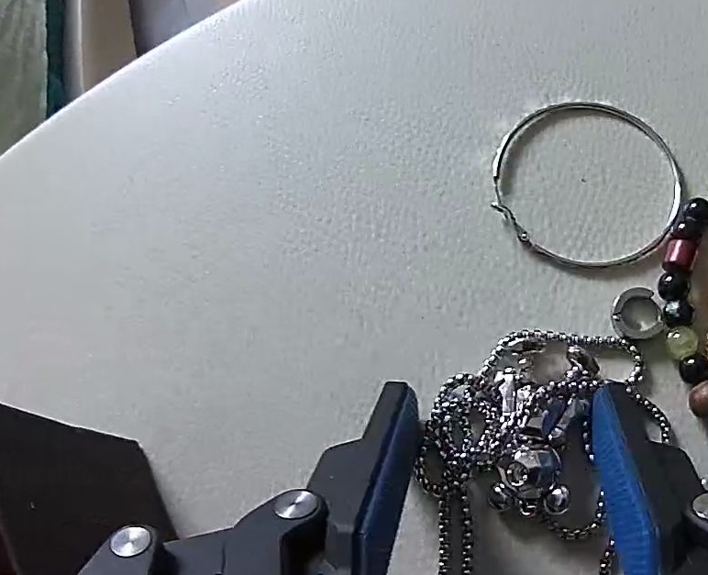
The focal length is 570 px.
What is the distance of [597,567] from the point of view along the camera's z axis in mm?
106

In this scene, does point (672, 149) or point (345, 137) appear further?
point (345, 137)

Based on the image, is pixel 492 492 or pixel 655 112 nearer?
pixel 492 492

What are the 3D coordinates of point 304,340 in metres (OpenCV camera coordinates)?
(-0.013, 0.013, 0.141)

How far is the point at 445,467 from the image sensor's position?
12.1 cm

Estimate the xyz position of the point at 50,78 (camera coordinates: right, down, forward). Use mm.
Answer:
(-270, -165, 410)

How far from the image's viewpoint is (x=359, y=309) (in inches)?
5.52

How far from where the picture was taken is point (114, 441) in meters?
0.127

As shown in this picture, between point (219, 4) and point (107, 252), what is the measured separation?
2.829 feet

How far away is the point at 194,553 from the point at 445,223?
98mm

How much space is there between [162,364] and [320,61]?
103 millimetres

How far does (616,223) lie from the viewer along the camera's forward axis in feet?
0.428

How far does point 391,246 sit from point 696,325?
0.259 ft

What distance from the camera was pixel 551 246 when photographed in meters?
0.133

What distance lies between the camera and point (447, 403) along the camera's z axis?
0.413 ft

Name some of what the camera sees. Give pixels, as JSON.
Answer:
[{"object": "silver chain necklace", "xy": [498, 469]}]

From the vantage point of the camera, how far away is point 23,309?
0.170m
